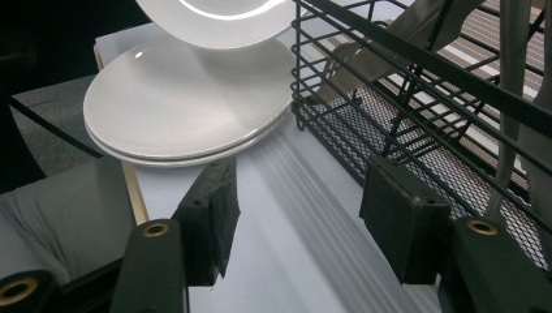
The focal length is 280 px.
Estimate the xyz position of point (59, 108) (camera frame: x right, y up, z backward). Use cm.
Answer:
(-95.1, 21.1, -123.5)

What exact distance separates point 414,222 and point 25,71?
38.2cm

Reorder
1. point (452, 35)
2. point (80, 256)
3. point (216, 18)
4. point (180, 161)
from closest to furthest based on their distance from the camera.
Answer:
point (452, 35) → point (180, 161) → point (80, 256) → point (216, 18)

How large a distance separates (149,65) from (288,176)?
202mm

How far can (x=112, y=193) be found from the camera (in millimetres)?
273

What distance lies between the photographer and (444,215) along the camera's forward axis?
0.224 ft

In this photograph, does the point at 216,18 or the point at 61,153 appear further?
the point at 61,153

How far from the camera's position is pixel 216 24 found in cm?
28.0

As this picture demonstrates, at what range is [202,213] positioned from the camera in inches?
2.73

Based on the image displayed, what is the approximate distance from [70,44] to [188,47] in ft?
3.405

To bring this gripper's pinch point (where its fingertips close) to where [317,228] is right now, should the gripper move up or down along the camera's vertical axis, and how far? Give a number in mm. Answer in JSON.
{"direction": "down", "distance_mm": 42}

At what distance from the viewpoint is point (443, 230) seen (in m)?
0.069

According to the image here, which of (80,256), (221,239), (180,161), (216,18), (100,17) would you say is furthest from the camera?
(100,17)

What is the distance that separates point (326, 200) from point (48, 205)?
0.257m

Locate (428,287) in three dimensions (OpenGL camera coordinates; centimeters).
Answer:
(9.0, -7.6, -16.5)

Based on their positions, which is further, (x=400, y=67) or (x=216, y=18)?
(x=216, y=18)

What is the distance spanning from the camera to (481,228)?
66 mm

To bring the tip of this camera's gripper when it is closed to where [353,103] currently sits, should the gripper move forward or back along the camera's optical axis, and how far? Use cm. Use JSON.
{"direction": "forward", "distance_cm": 4.1}

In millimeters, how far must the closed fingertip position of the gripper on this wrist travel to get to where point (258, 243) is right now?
93

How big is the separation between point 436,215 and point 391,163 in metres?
0.026

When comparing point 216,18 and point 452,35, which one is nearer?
point 452,35

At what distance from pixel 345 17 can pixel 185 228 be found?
11.1 cm

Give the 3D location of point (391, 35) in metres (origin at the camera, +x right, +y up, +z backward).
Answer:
(0.044, 0.046, -0.108)

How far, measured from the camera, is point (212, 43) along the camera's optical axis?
26.9 centimetres

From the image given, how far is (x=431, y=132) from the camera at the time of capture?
112 millimetres

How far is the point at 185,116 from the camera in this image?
0.845 feet

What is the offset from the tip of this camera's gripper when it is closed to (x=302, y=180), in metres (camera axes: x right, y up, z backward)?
(0.012, -0.012, -0.105)
